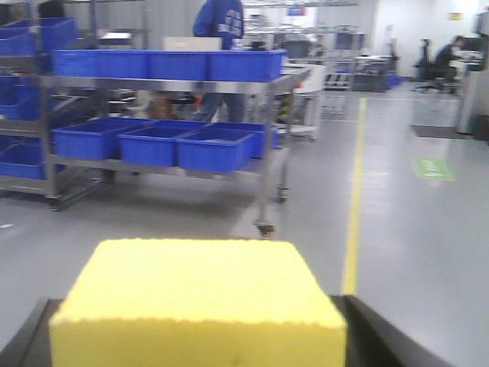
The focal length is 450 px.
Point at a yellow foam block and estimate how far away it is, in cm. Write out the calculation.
Position in the image: (198, 338)
Edges: (50, 338), (346, 338)
Span in pixels = 346 - 50 = 296 px
Actual span: about 5.0 cm
Depth = focal length * actual span / span in pixels = 450 * 5.0 / 296 = 7.6 cm
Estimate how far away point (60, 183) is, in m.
2.987
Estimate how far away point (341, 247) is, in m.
2.426
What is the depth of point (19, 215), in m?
2.871
